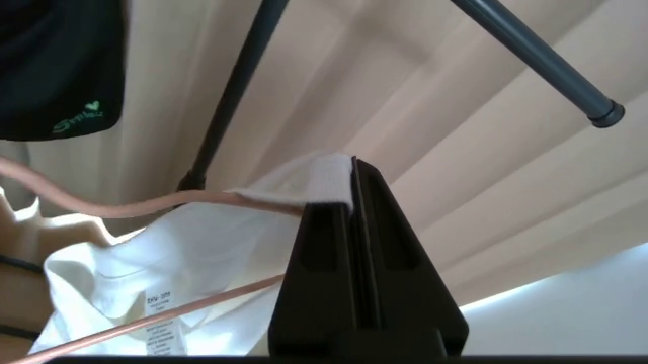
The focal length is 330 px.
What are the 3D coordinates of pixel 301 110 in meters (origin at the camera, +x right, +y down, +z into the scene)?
(-0.043, -0.165, 0.733)

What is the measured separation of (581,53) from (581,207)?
0.409 metres

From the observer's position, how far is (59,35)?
0.458 meters

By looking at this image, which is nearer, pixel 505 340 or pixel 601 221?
pixel 601 221

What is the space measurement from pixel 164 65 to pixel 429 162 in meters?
0.592

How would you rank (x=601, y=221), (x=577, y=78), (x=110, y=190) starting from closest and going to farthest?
(x=577, y=78), (x=601, y=221), (x=110, y=190)

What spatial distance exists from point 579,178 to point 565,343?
0.484 m

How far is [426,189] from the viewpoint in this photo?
79.9 centimetres

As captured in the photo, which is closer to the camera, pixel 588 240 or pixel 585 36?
pixel 585 36

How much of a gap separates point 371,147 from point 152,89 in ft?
1.602

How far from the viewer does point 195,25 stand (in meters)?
0.614

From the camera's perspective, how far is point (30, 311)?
0.938 metres

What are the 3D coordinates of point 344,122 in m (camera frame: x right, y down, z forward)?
(0.051, -0.131, 0.699)

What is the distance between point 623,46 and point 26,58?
87.1cm

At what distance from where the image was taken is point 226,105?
34.7cm

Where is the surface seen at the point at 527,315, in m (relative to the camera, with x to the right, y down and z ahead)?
(0.624, 0.396, 0.987)

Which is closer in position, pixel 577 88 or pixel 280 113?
pixel 577 88

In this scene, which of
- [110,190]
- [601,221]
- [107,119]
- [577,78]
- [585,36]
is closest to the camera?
[577,78]

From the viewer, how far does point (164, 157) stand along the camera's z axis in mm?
906

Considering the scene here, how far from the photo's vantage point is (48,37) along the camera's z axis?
454mm

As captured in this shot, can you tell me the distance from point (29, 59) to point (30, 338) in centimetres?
84.2

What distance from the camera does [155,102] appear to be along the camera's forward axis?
0.733 m

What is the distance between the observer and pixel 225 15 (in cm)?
58.4
